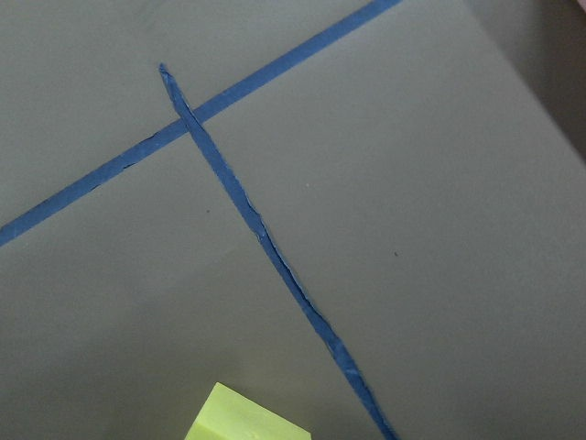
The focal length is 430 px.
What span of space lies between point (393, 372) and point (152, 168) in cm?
19.0

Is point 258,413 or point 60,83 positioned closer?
point 258,413

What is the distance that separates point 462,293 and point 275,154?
14.2 centimetres

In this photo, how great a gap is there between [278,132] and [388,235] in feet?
0.304

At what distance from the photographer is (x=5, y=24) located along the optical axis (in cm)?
26.9

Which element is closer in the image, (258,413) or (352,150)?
(258,413)

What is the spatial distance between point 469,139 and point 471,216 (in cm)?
4.8

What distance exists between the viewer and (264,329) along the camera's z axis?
0.830 ft

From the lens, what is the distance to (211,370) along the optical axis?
25.0cm

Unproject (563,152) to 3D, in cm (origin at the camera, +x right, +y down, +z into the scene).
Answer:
(16.9, -4.4, 26.5)

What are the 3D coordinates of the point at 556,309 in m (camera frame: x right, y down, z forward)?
(0.159, 0.052, 0.256)

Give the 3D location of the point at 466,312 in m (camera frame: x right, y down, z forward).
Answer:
(0.104, 0.054, 0.255)

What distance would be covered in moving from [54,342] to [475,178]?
0.893 ft

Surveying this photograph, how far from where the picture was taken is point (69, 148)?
0.261m

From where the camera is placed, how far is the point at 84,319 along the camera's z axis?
0.252 meters

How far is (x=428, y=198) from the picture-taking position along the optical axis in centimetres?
26.2

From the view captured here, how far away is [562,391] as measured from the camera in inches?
9.91

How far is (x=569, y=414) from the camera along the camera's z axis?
251 mm

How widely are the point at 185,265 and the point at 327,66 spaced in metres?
0.152

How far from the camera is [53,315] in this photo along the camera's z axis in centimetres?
25.2
